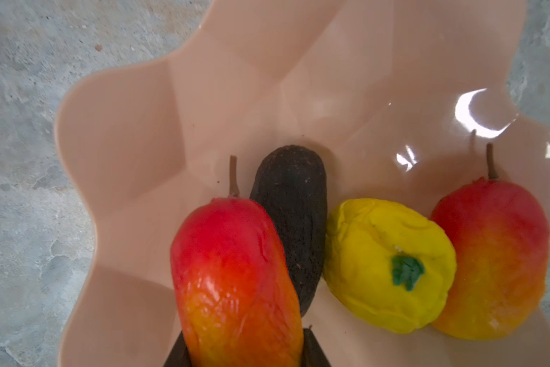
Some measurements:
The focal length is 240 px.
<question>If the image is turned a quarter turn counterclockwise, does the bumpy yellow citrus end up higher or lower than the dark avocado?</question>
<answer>higher</answer>
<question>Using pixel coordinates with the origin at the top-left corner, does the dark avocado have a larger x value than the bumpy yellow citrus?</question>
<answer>no</answer>
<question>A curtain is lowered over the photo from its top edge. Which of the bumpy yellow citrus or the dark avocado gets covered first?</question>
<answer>the dark avocado</answer>
